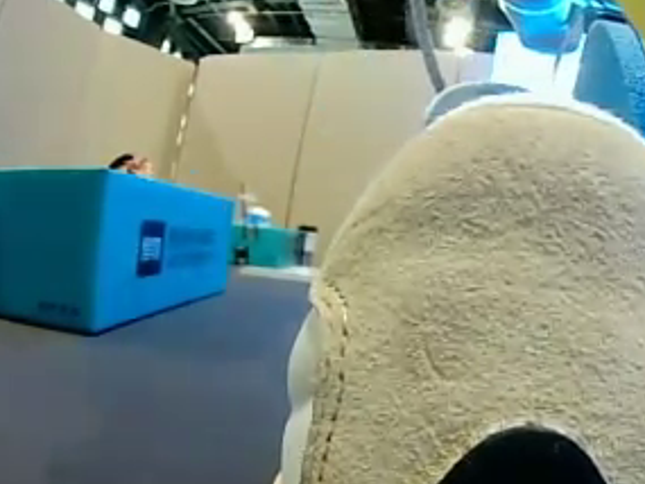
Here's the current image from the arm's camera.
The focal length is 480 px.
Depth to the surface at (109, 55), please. 2.412 meters
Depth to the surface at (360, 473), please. 0.059 meters
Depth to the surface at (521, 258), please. 0.061 meters
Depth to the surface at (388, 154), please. 2.398 meters
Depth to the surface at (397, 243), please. 0.070 meters
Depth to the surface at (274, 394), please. 0.299 meters
